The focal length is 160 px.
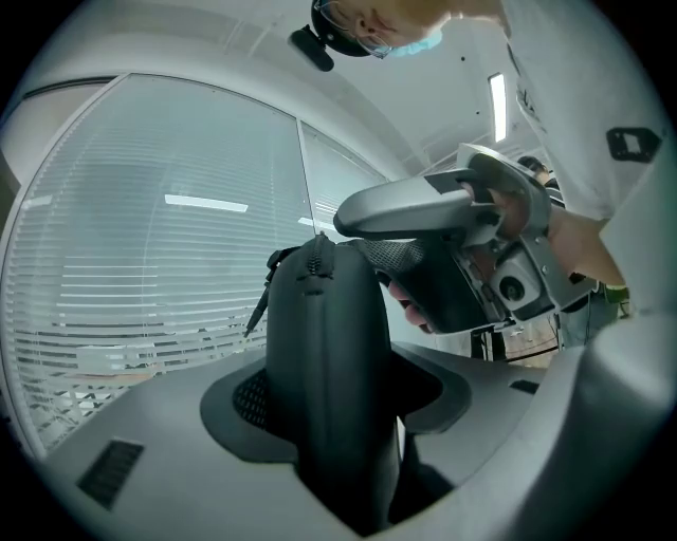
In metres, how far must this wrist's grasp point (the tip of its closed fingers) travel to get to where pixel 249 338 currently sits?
0.37

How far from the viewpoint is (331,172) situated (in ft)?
2.87

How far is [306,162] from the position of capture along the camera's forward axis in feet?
2.31

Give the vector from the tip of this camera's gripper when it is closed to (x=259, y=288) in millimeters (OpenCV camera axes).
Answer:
(-233, 7, 315)

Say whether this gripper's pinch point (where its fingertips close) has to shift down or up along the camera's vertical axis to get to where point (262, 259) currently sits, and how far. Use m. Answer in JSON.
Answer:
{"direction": "up", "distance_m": 0.079}

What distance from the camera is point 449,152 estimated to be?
6.862 feet

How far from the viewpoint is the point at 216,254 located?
1.189 ft

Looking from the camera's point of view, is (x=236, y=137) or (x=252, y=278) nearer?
(x=252, y=278)

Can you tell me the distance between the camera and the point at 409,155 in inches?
86.56

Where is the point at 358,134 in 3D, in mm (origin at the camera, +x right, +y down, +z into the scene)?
(201, -1404, 1387)

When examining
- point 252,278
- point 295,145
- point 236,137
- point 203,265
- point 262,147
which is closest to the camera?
point 203,265

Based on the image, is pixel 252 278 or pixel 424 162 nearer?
pixel 252 278

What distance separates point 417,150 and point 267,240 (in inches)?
111.76

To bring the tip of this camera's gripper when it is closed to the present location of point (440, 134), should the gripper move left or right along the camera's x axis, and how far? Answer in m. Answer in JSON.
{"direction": "right", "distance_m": 1.542}

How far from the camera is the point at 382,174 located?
140.2 cm

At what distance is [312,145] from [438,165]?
2.65 meters

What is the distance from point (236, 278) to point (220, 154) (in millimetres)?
452

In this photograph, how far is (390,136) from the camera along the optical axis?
72.28 inches

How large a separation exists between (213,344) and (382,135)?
270.1 cm

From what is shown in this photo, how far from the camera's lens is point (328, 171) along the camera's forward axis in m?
0.85

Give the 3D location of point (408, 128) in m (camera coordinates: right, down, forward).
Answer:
(0.968, -1.939, 1.687)

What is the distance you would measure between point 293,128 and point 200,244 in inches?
33.19

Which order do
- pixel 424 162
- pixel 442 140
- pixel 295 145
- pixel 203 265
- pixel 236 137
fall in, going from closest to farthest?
pixel 203 265 < pixel 236 137 < pixel 295 145 < pixel 442 140 < pixel 424 162

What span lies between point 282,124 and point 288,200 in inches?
21.58

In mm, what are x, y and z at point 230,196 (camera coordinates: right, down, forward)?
(-343, -227, 421)

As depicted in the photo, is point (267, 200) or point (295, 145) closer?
point (267, 200)

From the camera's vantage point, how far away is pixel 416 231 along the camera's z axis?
70 mm
